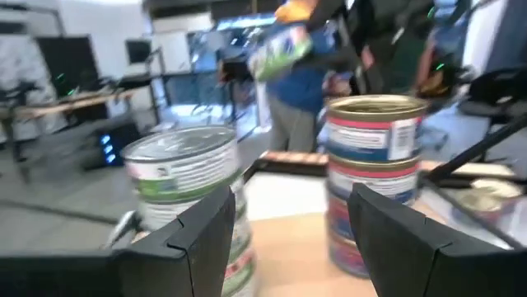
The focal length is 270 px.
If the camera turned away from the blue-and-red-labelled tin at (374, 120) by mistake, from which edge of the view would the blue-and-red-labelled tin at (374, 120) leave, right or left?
right

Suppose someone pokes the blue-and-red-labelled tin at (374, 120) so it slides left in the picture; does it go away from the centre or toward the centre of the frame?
toward the centre

